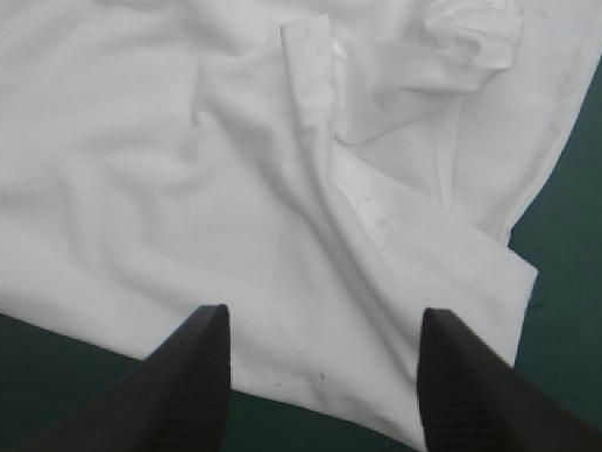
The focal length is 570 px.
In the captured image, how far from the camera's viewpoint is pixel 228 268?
1.032 feet

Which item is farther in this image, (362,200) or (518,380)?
(362,200)

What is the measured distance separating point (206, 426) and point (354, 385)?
0.200 metres

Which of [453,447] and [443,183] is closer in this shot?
[453,447]

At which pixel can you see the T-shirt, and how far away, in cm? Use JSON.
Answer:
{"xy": [181, 119], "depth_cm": 31.6}

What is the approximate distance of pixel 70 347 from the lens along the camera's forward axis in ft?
1.109

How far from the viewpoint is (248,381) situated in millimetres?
311

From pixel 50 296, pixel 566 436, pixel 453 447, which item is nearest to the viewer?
pixel 566 436

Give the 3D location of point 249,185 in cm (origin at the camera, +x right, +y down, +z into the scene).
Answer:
(-2.7, -2.2, 30.8)

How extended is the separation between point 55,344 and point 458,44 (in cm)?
27.2

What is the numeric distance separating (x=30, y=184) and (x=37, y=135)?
0.029 metres

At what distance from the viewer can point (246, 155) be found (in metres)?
0.307

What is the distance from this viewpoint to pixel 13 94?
339mm

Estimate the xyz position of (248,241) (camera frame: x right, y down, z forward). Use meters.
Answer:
(-0.028, 0.008, 0.311)

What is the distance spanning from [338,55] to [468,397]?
230 millimetres

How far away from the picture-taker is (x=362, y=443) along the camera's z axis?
301mm

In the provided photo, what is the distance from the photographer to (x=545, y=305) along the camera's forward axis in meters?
0.279

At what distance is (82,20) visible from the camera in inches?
12.83
